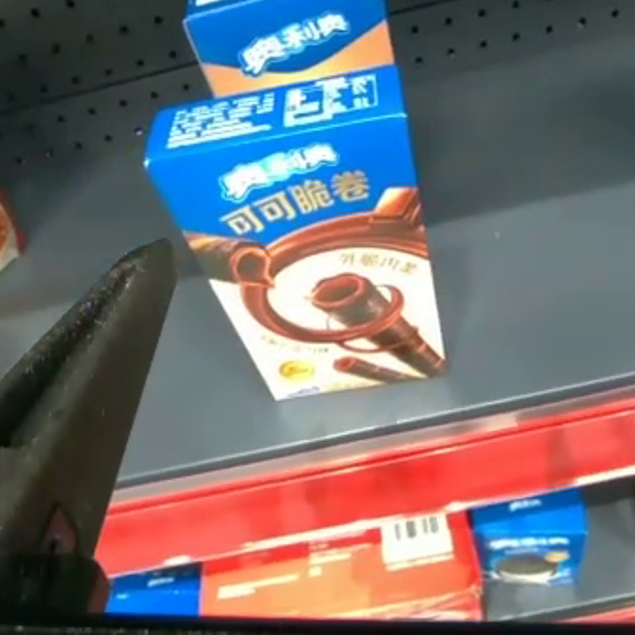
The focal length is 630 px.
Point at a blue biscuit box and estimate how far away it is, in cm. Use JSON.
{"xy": [280, 163], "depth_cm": 20.3}
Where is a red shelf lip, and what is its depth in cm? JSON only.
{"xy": [613, 435], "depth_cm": 29.1}
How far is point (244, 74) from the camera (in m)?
0.29
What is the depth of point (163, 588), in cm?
60.2
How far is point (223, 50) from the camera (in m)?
0.28
